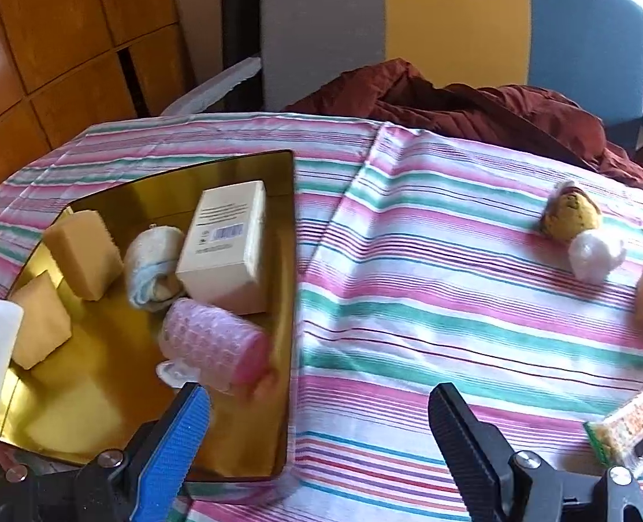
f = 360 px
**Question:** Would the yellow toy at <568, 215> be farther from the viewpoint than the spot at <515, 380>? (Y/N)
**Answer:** Y

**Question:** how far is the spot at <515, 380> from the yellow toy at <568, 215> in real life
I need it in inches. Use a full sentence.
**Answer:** The spot at <515, 380> lies at a distance from the yellow toy at <568, 215> of about 6.5 inches.

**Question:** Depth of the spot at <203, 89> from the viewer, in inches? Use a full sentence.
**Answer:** The spot at <203, 89> has a depth from the camera of 30.7 inches.

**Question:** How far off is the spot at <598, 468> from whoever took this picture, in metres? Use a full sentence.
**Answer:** The spot at <598, 468> appears at a camera distance of 0.142 metres.

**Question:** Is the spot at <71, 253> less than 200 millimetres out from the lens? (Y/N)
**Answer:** N

